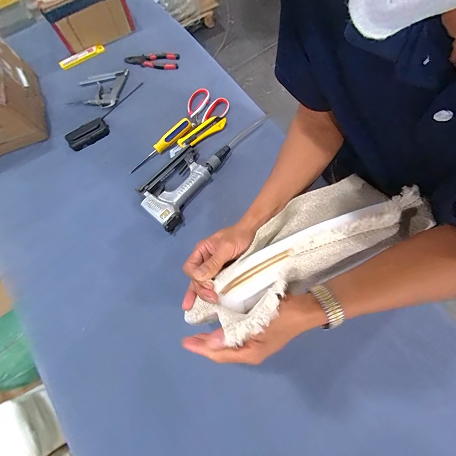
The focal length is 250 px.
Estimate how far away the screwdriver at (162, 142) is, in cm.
62.2
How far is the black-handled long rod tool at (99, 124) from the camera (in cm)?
66.3
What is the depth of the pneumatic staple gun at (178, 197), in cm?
59.4
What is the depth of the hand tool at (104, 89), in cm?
69.1
